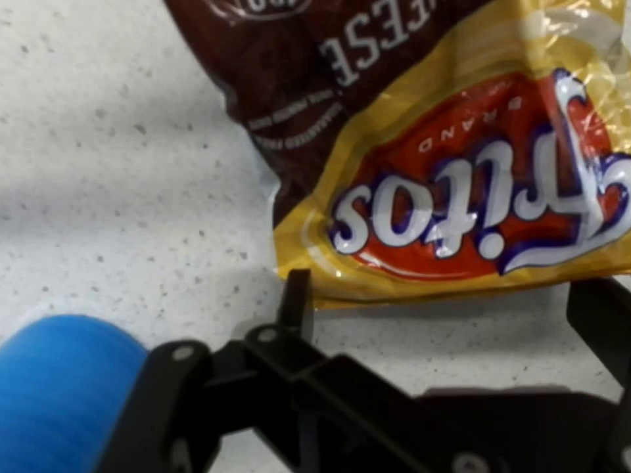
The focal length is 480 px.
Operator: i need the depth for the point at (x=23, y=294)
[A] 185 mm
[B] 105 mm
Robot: A
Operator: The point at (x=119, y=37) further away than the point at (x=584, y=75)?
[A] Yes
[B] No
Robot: A
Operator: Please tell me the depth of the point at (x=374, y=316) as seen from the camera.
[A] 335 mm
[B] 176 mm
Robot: B
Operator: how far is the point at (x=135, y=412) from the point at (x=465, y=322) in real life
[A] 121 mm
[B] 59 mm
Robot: A
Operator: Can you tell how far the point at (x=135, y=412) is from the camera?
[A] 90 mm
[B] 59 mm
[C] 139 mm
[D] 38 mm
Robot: A
